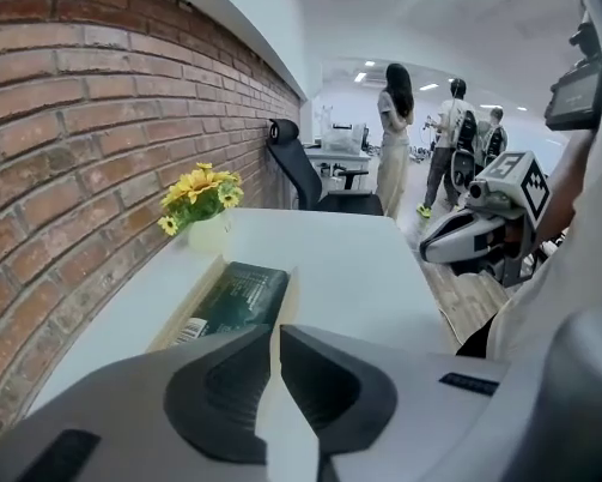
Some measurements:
> So which is further, point x=303, y=311 or point x=339, y=217?
Comparing how far point x=303, y=311 and point x=339, y=217 are from the camera, the farther is point x=339, y=217.
> So which is further, point x=407, y=198 or point x=339, y=140?
Comparing how far point x=407, y=198 and point x=339, y=140 are from the camera, the farther is point x=407, y=198.
> So which is further, point x=421, y=196 or point x=255, y=290?
Comparing how far point x=421, y=196 and point x=255, y=290 are from the camera, the farther is point x=421, y=196.
> Give me the range from the camera to point x=145, y=338.
In camera coordinates, point x=145, y=338 has a depth of 19.7 cm.
